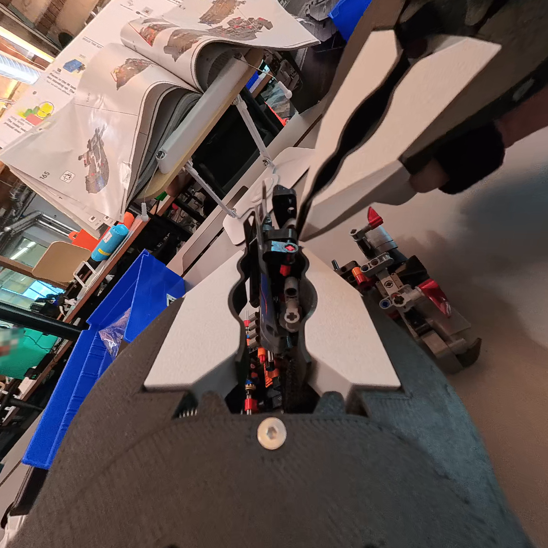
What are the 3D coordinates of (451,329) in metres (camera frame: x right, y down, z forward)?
(0.095, 0.030, 0.123)

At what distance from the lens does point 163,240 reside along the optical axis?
215.1 centimetres

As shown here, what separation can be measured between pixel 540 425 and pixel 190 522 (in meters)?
0.157

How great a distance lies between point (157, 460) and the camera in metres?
0.045

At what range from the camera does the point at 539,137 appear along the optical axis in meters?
0.172

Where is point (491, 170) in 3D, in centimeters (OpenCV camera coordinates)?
(9.7, -4.6, 10.3)

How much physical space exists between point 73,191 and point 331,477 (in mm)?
436

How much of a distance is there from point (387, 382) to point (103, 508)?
66 millimetres

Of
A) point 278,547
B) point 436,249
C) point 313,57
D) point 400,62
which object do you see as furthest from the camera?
point 313,57

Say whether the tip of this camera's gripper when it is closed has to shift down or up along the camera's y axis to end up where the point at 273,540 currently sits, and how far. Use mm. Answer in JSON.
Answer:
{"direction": "down", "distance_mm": 58}

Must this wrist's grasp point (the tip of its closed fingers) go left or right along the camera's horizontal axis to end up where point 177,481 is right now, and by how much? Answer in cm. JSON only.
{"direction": "left", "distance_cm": 1.8}

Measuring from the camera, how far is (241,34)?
13.89 inches

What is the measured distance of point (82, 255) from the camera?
175.2 centimetres

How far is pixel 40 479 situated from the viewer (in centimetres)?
34.8

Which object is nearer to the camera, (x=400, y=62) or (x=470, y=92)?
(x=470, y=92)

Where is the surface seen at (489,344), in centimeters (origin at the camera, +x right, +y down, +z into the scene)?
(12.4, 4.1, 13.2)

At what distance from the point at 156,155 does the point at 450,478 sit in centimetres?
39.3

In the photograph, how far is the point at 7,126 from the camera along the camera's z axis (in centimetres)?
36.8

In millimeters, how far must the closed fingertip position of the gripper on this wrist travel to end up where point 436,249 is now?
131

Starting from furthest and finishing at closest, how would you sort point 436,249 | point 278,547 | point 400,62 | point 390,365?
point 436,249 → point 400,62 → point 390,365 → point 278,547

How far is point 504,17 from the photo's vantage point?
2.93 inches

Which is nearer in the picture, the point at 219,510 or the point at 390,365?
the point at 219,510

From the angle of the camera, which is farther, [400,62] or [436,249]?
[436,249]

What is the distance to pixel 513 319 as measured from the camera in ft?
0.431

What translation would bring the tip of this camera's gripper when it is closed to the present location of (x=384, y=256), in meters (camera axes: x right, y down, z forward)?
(0.073, 0.004, 0.001)

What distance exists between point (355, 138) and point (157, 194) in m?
0.306

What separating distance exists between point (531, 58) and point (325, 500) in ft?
0.419
